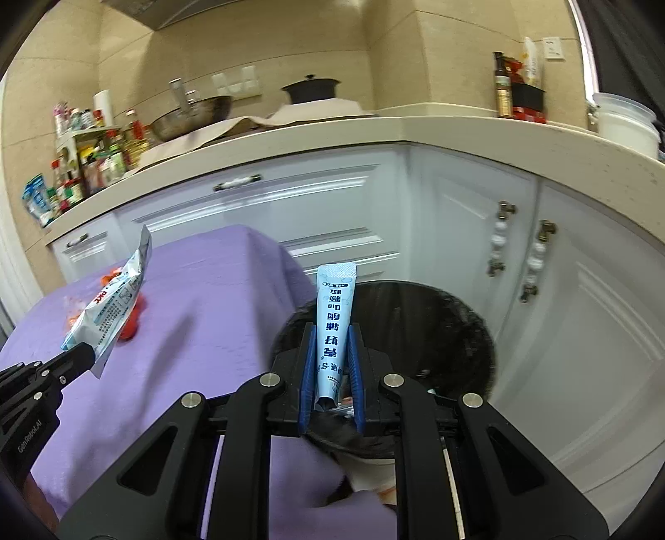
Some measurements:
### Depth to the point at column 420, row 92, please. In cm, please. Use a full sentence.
The estimated depth of the point at column 420, row 92 from the camera is 59.4 centimetres.

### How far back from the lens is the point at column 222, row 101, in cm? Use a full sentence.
In camera coordinates, the point at column 222, row 101 has a depth of 64.0 centimetres.

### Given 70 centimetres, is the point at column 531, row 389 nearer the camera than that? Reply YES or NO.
YES

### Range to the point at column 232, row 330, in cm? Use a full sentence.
The depth of the point at column 232, row 330 is 23.3 centimetres.

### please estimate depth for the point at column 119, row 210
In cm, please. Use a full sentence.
The camera is separated from the point at column 119, row 210 by 50.4 centimetres.

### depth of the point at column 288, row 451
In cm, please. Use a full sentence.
The point at column 288, row 451 sits 14.2 centimetres from the camera.

